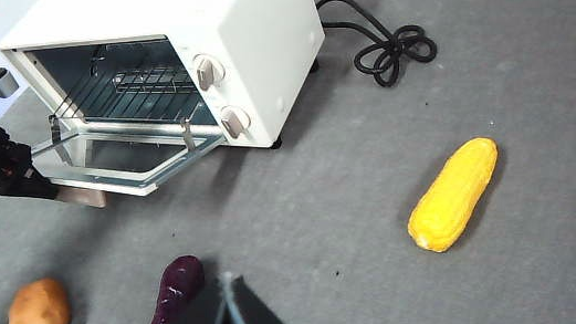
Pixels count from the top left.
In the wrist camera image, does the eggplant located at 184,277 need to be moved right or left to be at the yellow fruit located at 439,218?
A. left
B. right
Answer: B. right
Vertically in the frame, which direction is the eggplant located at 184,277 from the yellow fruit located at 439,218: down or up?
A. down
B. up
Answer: A. down
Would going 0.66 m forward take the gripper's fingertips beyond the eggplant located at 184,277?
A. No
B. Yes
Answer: B. Yes
